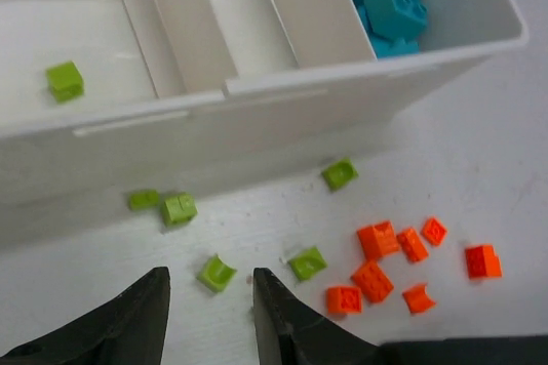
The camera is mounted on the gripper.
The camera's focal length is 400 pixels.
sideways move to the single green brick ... 8.6 cm to the left
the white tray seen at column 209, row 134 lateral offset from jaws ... 0.5 cm to the left
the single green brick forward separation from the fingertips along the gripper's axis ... 12.2 cm
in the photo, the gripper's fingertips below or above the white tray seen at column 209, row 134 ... below
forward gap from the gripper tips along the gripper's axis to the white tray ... 8.2 cm
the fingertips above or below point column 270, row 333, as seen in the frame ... above
